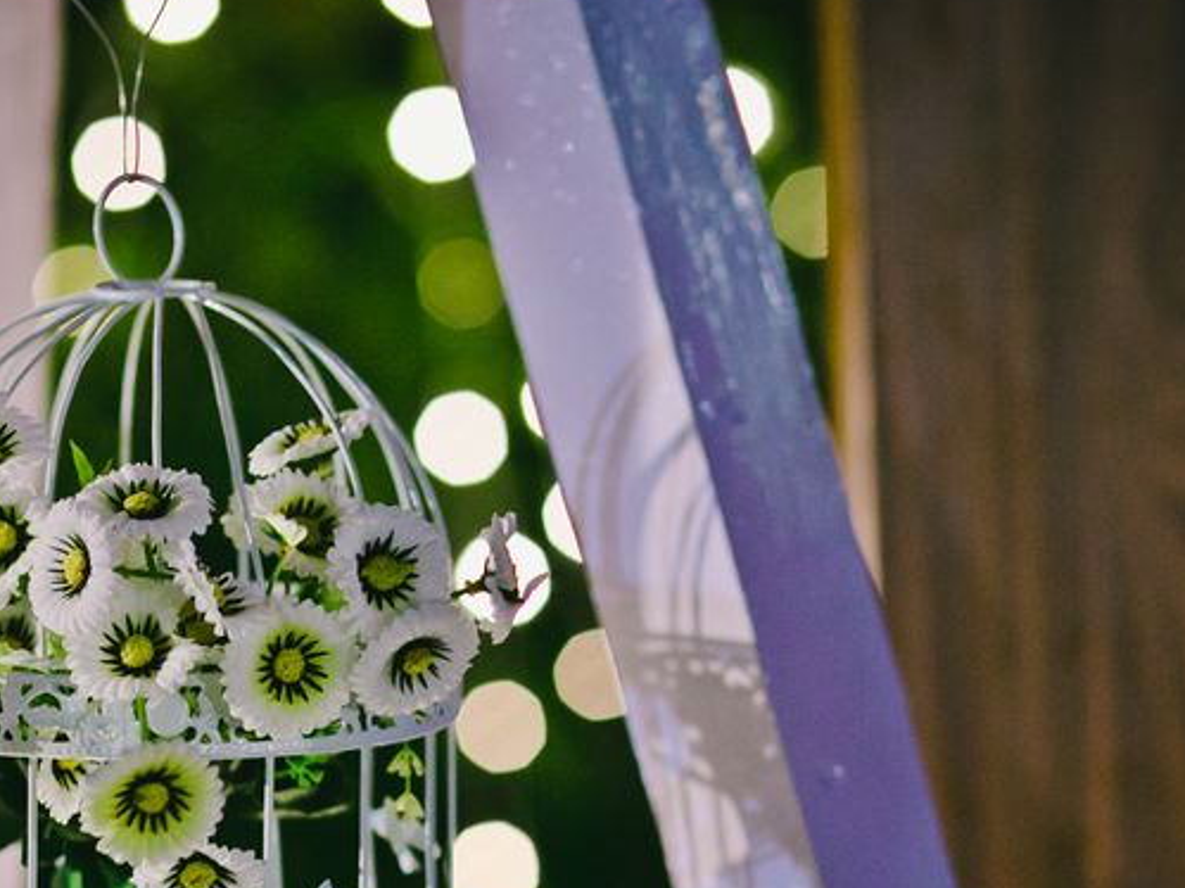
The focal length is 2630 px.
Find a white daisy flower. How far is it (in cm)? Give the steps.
Position in the image: (150, 803)
Opposite edges: (77, 817), (222, 791)
Apparent size = √((222 − 77)² + (817 − 791)²) = 147 px
Physical size ≈ 3.6 cm
Distance = focal length × physical size / apparent size = 2630 × 3.6 / 147 = 64.4 cm
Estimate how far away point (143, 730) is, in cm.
64.9
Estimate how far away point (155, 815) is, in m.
0.638
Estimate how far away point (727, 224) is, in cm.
68.4
